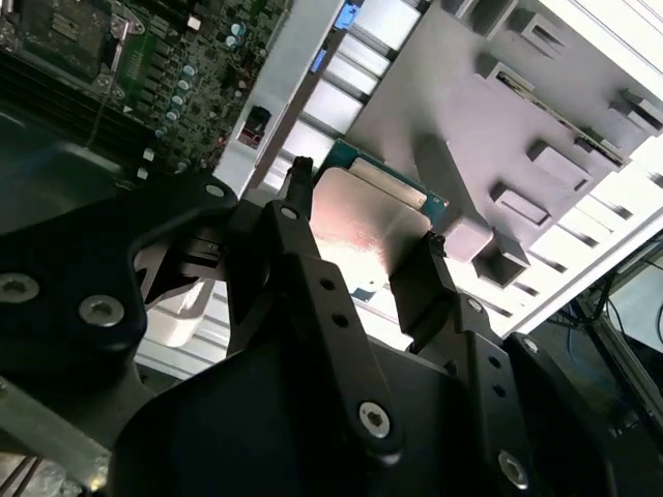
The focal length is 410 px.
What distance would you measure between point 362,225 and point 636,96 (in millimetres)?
302

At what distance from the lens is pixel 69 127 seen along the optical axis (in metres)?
0.35

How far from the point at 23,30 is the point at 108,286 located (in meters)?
0.35

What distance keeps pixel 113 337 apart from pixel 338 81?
1.037 feet

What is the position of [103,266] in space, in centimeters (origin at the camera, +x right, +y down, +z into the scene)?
(-3.9, 0.3, 7.1)

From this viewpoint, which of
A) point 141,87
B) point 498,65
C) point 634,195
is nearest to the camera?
point 498,65

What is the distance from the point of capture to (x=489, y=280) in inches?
15.58

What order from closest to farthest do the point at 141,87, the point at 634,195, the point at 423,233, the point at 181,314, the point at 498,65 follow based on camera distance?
1. the point at 423,233
2. the point at 181,314
3. the point at 498,65
4. the point at 141,87
5. the point at 634,195

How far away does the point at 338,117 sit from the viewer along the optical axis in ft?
1.16

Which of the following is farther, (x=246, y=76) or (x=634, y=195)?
(x=634, y=195)

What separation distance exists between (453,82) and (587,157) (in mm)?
141

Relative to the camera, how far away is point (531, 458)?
71 millimetres

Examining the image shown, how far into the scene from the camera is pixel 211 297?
48.4cm

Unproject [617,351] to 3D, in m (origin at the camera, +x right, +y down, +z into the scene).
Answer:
(0.818, 0.298, 1.153)

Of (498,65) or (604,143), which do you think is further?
(604,143)

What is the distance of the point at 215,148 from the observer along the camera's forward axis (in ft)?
1.16

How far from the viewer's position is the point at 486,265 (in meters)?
0.42

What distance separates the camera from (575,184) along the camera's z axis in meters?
0.36

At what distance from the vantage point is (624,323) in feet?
4.70

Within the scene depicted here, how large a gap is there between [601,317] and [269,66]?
1.30 m

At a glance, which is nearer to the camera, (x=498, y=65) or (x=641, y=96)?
(x=498, y=65)

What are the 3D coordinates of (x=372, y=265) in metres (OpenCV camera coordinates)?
(0.016, 0.007, 0.151)

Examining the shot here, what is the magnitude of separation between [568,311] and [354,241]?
51.25 inches
